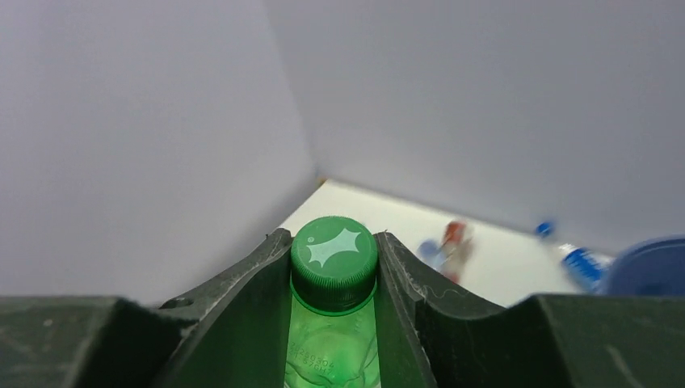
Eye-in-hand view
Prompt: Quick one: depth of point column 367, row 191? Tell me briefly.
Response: Along the camera's viewing axis, point column 367, row 191 is 99.1 centimeters out.

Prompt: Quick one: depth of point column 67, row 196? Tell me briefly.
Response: Along the camera's viewing axis, point column 67, row 196 is 58.5 centimeters out.

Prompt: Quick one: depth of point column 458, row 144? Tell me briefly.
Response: Along the camera's viewing axis, point column 458, row 144 is 74.0 centimeters out.

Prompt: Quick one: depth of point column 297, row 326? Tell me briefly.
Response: Along the camera's viewing axis, point column 297, row 326 is 12.8 centimeters out.

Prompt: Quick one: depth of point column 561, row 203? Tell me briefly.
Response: Along the camera's viewing axis, point column 561, row 203 is 68.3 centimeters out.

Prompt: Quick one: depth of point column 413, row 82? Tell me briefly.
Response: Along the camera's viewing axis, point column 413, row 82 is 71.7 centimeters out.

